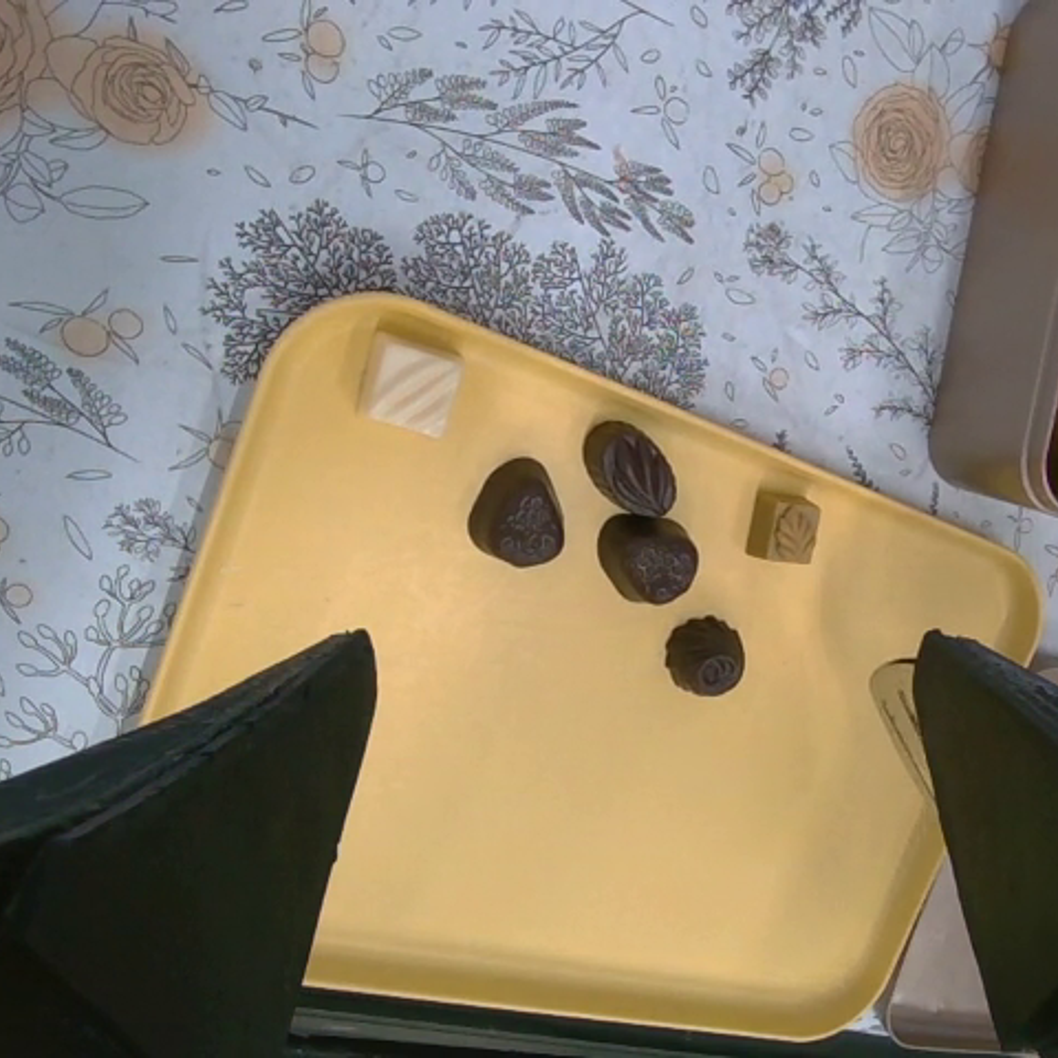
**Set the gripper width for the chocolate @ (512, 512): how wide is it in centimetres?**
2.9 cm

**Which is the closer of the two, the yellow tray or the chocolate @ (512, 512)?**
the chocolate

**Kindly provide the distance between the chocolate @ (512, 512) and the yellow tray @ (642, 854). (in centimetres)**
14.6 cm

